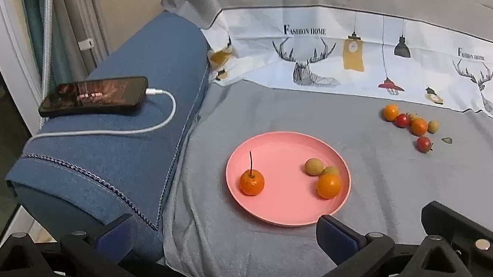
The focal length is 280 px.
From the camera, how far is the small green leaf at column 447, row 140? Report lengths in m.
0.481 m

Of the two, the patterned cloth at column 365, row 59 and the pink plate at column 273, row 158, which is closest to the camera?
the pink plate

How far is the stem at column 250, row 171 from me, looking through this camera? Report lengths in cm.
41.1 cm

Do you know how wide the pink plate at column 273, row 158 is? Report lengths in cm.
20.0 cm

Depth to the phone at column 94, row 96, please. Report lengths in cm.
34.8 cm

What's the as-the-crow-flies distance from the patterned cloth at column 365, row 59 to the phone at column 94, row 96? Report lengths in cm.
71.2 cm

